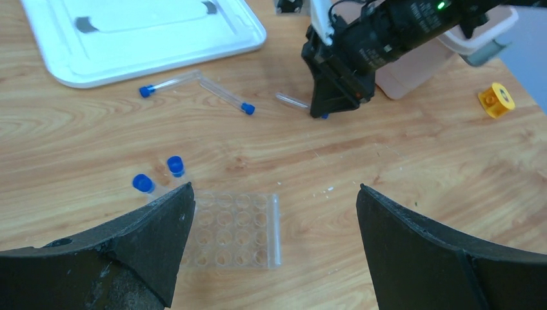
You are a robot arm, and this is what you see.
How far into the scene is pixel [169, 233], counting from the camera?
~11.2 cm
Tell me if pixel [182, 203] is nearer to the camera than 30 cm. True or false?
true
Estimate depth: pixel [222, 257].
~29.2 cm
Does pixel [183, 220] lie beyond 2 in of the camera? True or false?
true
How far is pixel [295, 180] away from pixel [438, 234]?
~27.8 cm
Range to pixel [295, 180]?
~36.0 cm
